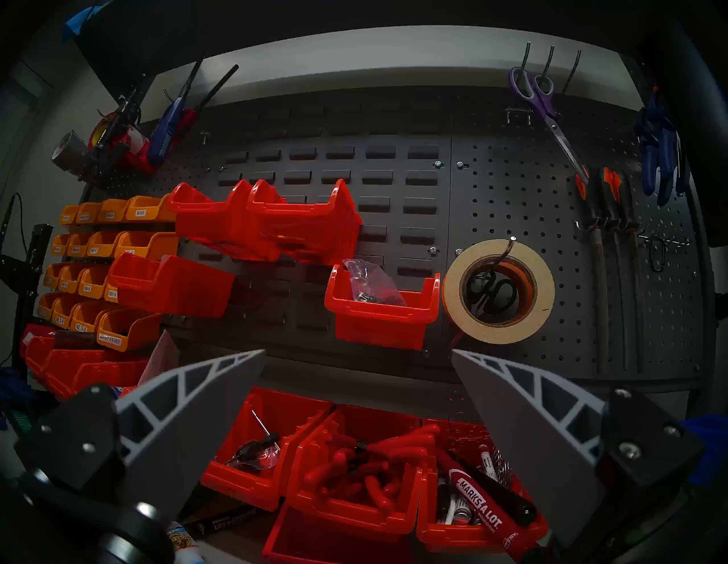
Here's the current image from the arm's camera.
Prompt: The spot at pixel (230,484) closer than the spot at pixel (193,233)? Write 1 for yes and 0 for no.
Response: 1

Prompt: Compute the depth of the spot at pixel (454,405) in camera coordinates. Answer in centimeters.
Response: Somewhere near 39.6 centimetres.

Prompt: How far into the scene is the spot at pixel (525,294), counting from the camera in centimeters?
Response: 31.2 centimetres, roughly.

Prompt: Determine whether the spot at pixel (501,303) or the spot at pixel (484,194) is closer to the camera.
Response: The spot at pixel (501,303) sits closer.

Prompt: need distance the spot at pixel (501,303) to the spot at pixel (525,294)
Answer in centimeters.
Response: Best guess: 5.3 centimetres.

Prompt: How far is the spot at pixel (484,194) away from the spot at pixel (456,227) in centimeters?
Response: Roughly 7.2 centimetres.

